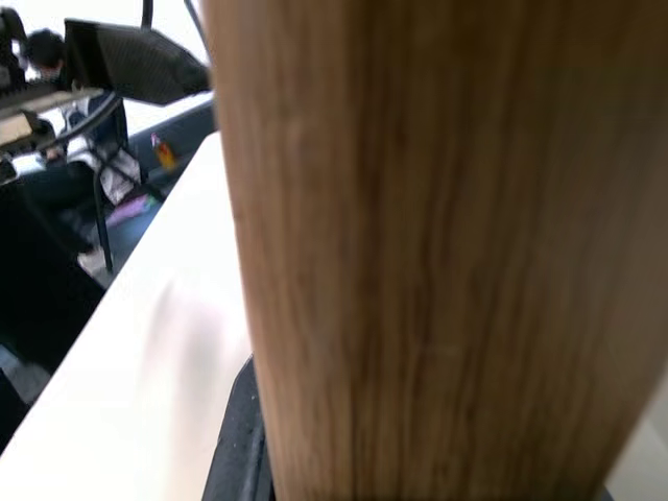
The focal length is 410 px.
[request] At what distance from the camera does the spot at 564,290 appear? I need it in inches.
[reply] About 2.5 inches.
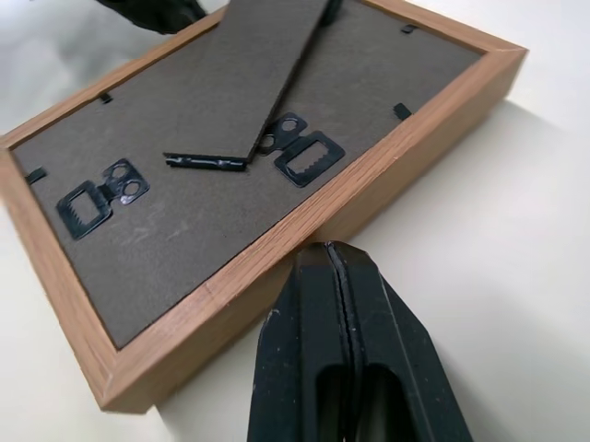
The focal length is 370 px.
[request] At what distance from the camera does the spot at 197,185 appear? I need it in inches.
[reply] About 4.4 inches.
